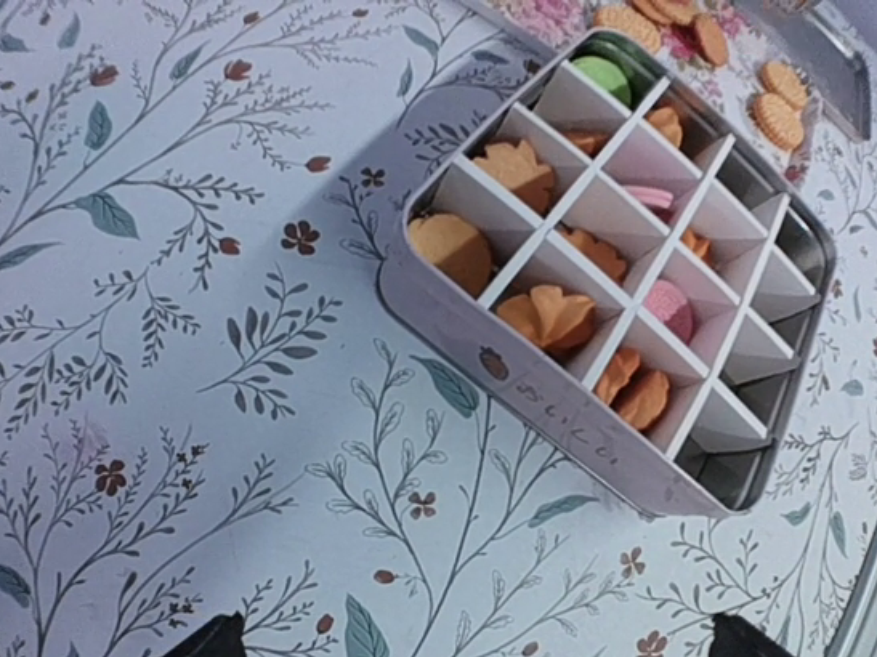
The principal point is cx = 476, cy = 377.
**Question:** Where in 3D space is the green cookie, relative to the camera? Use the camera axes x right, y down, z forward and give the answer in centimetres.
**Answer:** (6.7, -15.9, 25.1)

